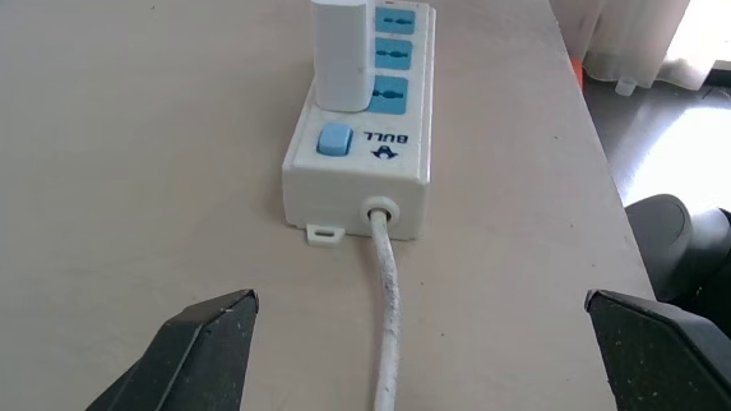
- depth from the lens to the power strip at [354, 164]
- Roughly 19.0 centimeters.
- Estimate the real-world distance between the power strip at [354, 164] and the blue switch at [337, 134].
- They're about 1.5 centimeters apart.
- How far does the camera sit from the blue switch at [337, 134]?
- It's roughly 19.6 centimeters from the lens.
